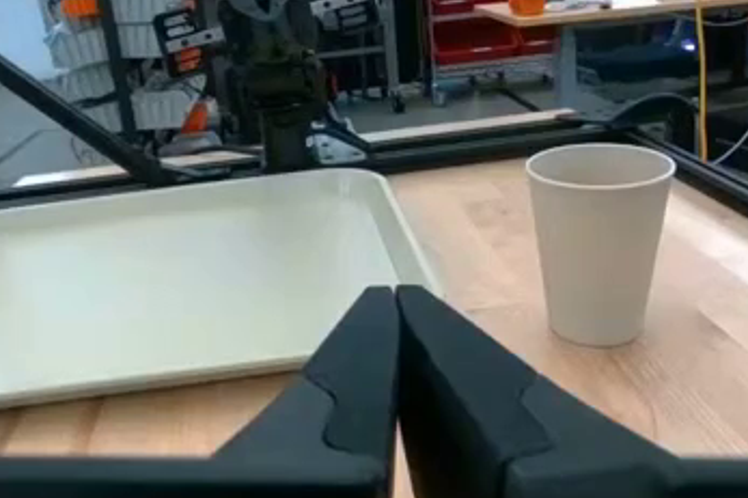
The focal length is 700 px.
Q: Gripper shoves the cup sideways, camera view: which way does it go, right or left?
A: right
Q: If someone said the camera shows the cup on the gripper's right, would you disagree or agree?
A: agree
